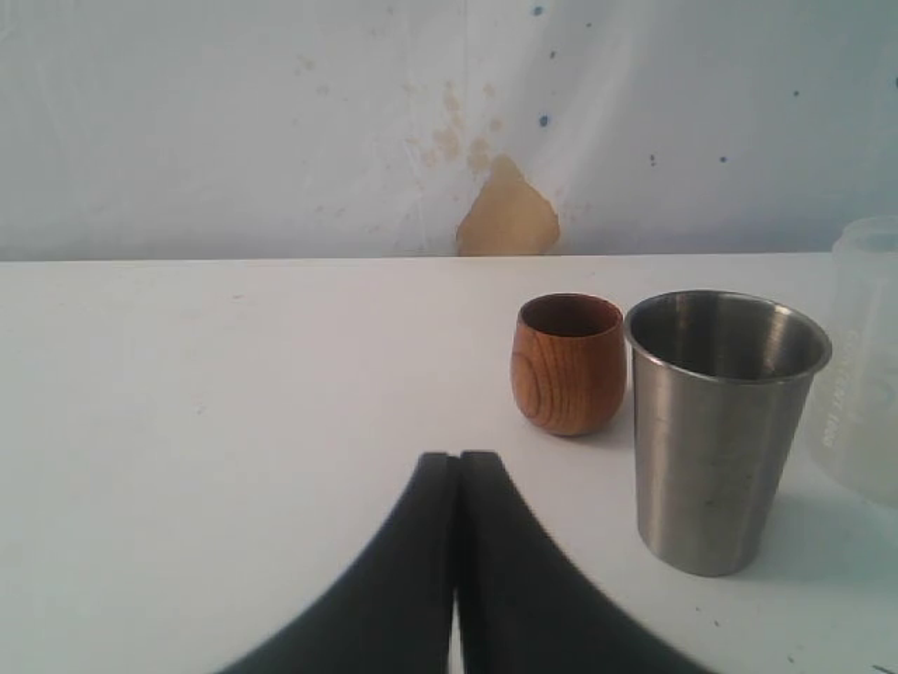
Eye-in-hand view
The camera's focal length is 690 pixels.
Q: how much left or right till im lined up with the brown cup
Measure in m.
A: 0.070 m to the right.
Q: how far do the fingers have to go forward to get to the brown cup
Measure in m.
A: 0.267 m.
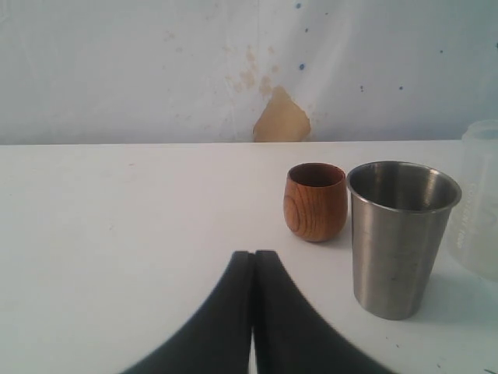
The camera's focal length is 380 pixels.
Q: how much left or right till im lined up with the brown cup
Measure in m.
A: 0.070 m to the right.
Q: how far do the fingers have to go forward to get to the brown cup
Measure in m.
A: 0.267 m.
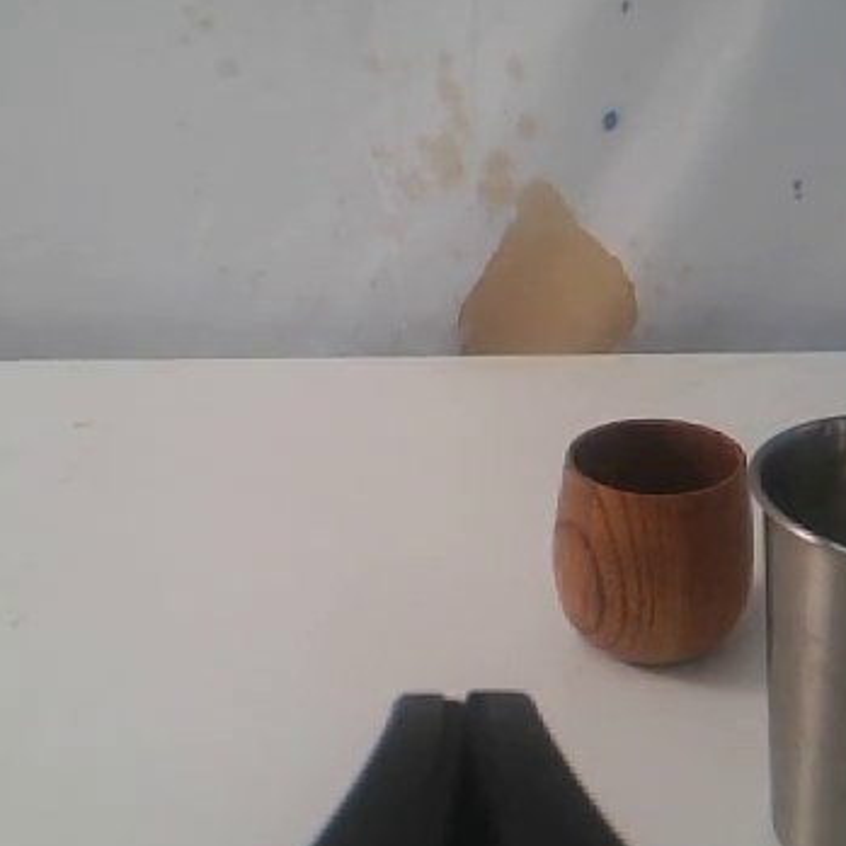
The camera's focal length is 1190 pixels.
Q: how much left or right till im lined up with the brown cup
Measure in m.
A: 0.070 m to the right.
Q: how far do the fingers have to go forward to get to the brown cup
Measure in m.
A: 0.267 m.
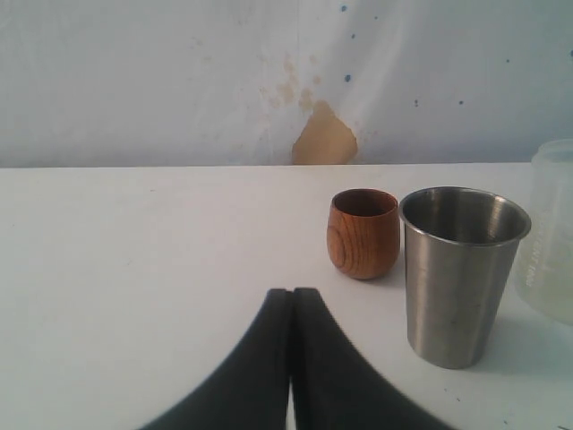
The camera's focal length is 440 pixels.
Q: how much left or right till im lined up with the brown cup
Measure in m.
A: 0.070 m to the right.
Q: how far do the fingers have to go forward to get to the brown cup
Measure in m.
A: 0.267 m.
